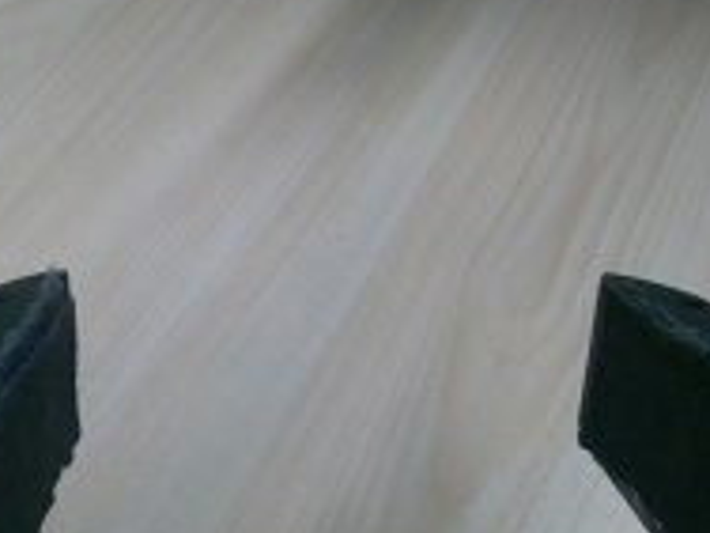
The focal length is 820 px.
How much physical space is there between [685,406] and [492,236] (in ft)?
0.40

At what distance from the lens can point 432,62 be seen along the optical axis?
25.0 centimetres

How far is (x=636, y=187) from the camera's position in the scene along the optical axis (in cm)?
22.4

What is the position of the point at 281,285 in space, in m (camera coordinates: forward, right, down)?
(0.193, -0.018, 0.005)

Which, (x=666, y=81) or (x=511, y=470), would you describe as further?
(x=666, y=81)

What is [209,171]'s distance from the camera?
0.705 ft

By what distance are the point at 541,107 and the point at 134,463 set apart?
0.15m

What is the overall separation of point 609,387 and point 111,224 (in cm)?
13.6

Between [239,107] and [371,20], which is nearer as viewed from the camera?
[239,107]

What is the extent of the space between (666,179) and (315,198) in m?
0.09

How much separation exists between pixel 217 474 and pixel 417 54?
5.77 inches

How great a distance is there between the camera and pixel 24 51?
0.24 metres

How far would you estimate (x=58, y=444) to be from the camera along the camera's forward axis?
8.9 cm

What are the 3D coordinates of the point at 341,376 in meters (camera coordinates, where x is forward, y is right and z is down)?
(0.179, -0.003, 0.024)

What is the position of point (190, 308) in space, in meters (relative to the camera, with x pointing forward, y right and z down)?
(0.187, -0.038, 0.010)

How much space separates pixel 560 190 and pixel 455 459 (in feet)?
0.28

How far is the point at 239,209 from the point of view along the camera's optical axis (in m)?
0.21

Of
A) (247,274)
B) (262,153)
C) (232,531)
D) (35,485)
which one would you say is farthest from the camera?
(262,153)

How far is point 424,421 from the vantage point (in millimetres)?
174

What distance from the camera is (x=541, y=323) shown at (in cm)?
19.3

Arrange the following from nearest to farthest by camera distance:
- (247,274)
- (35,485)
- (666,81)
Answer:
1. (35,485)
2. (247,274)
3. (666,81)

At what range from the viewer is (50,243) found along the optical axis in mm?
195

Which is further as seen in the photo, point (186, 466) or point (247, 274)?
point (247, 274)
